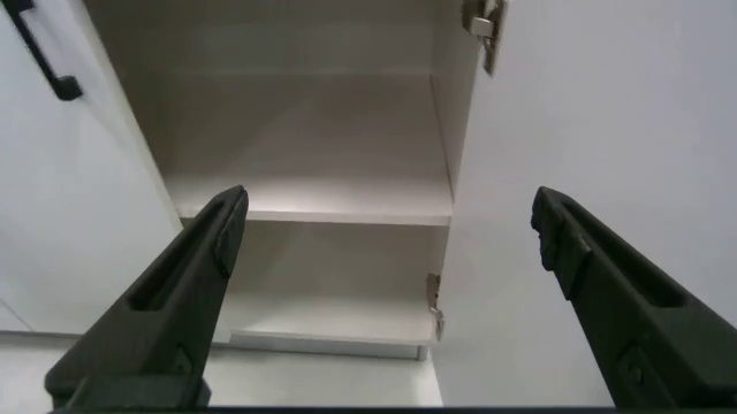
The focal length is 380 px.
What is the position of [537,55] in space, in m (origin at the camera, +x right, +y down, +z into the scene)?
(0.116, -0.103, 0.251)

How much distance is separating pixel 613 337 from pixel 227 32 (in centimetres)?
88.3

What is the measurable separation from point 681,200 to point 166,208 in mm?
507

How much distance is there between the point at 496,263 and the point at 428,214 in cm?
15.0

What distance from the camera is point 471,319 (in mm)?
423

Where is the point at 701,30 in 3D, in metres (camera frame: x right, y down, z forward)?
(0.125, -0.066, 0.138)

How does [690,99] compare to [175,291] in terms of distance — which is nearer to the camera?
[175,291]

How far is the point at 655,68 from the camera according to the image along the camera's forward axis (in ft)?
0.521

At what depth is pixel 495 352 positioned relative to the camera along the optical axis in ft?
1.180

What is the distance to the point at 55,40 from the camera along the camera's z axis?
0.353 metres

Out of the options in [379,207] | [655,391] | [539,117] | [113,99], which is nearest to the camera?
[655,391]

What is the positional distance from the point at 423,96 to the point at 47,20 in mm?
562

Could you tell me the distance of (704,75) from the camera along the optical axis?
5.44 inches

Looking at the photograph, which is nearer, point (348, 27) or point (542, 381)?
point (542, 381)

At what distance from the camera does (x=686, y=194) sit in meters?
0.149

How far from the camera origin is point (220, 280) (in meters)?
0.104

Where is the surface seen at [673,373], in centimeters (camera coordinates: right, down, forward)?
(5.4, 2.9, 6.6)

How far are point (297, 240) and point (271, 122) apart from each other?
26.2 centimetres

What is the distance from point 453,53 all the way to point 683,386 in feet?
1.669

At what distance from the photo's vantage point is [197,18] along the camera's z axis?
30.57 inches

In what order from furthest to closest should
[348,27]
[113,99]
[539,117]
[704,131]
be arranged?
1. [348,27]
2. [113,99]
3. [539,117]
4. [704,131]

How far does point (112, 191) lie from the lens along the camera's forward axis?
47.1 centimetres

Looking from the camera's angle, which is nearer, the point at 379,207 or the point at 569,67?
the point at 569,67
